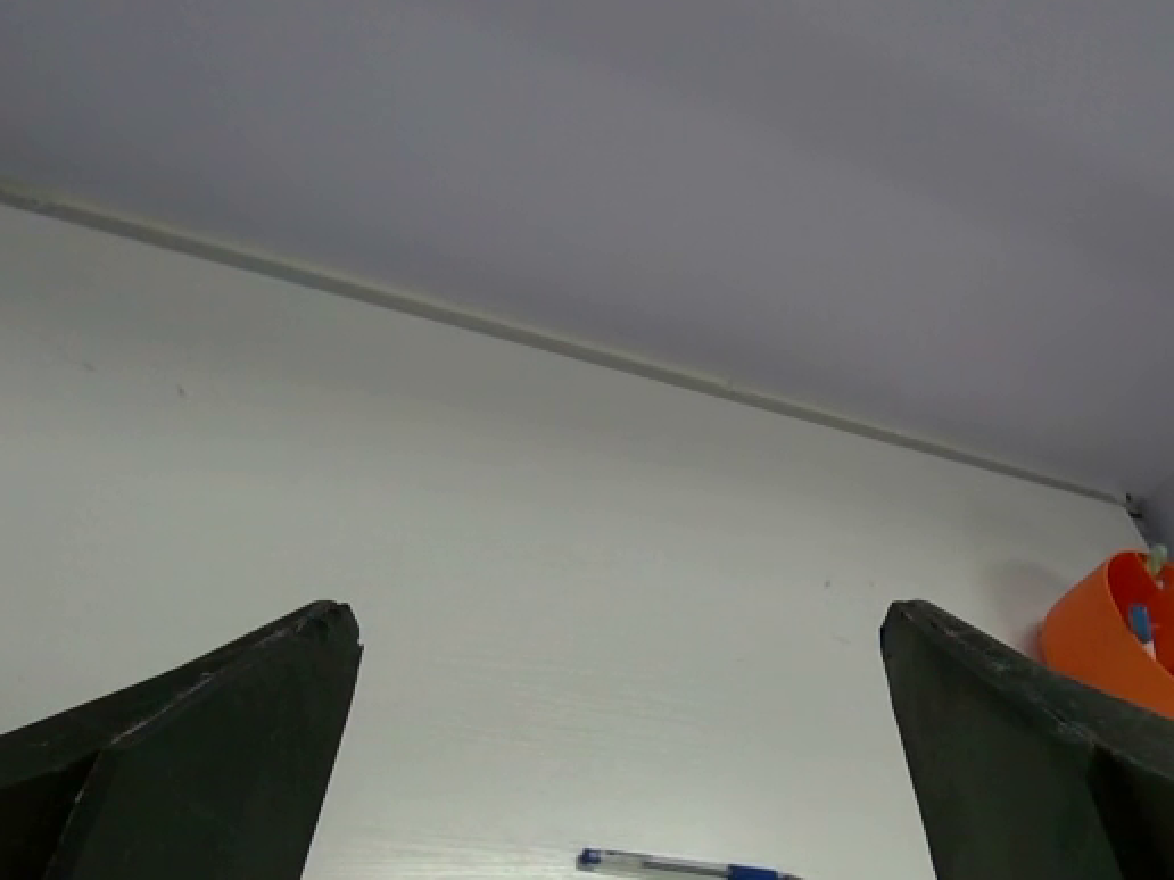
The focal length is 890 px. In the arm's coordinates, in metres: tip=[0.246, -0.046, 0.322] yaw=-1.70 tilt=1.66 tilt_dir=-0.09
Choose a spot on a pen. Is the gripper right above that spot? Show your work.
Pen: pixel (592, 858)
Going straight down, the gripper lands: below the image
Gap right in the image ~ 0.108 m
Gap up in the image ~ 0.104 m
Image right, in the arm's axes = (cos(yaw), sin(yaw)) = (cos(-1.70), sin(-1.70)) = (-0.129, -0.992)
Image up, in the arm's axes = (-sin(yaw), cos(yaw)) = (0.992, -0.129)
Move = gap right * image right + gap up * image up = 0.108 * (-0.129, -0.992) + 0.104 * (0.992, -0.129) = (0.089, -0.121) m
Target = tip + move = (0.246, -0.046) + (0.089, -0.121) = (0.335, -0.167) m
Distance to move = sqrt(0.089**2 + (-0.121)**2) = 0.150 m
Lined up (within 0.02 m)? 0.150 >= 0.02, so no
